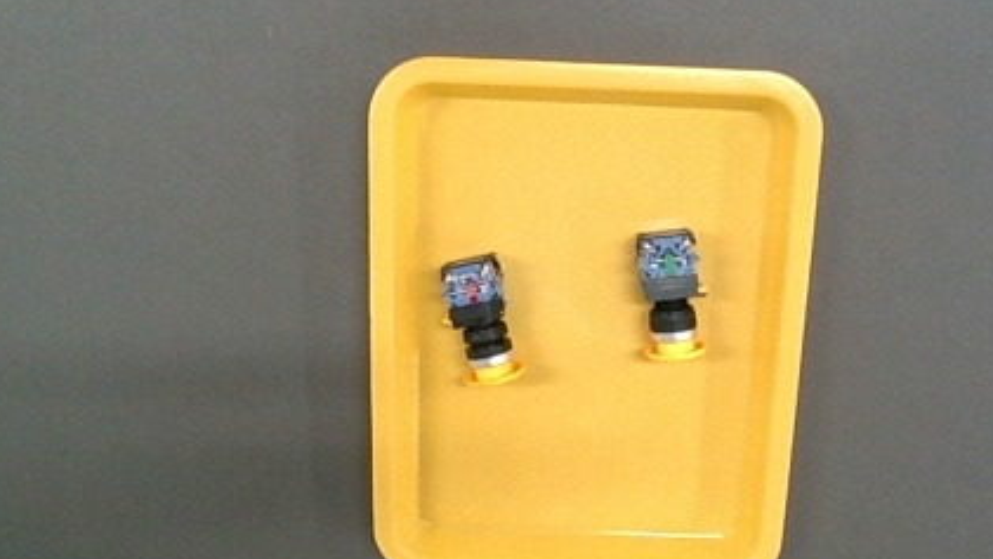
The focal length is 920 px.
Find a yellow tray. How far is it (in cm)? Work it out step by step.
Position in the image: (614, 468)
Opposite edges: (372, 316), (803, 334)
Span in the image = sqrt((803 - 372)^2 + (334 - 316)^2) = 431 px
Real span ≈ 26.4 cm
Depth = focal length * real span / span in the image = 920 * 26.4 / 431 = 56.4 cm
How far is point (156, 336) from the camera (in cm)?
59.2
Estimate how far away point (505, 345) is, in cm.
56.0
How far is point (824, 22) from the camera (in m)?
0.54
